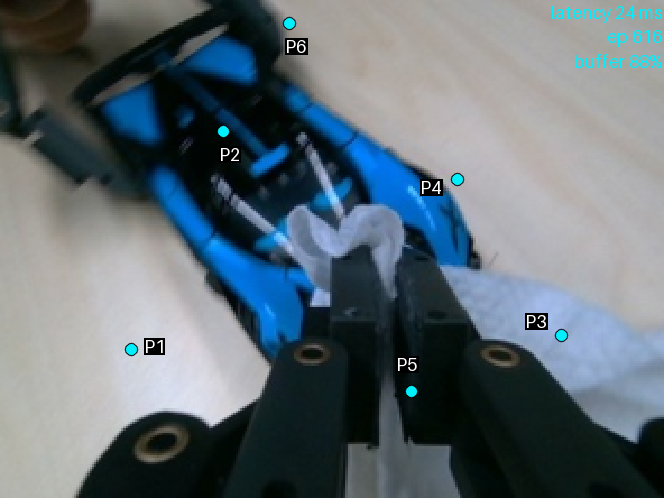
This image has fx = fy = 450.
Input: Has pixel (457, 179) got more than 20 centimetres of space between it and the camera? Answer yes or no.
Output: No.
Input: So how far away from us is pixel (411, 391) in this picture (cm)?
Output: Approximately 7.3 centimetres.
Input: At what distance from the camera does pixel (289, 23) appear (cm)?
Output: About 22.1 centimetres from the camera.
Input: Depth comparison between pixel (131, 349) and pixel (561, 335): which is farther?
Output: Probably pixel (131, 349).
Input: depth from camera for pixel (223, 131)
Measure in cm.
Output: Estimated at 15.2 centimetres.
